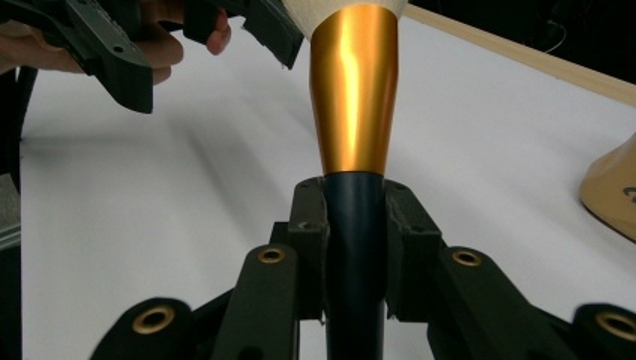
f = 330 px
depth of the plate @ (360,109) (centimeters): No plate in view
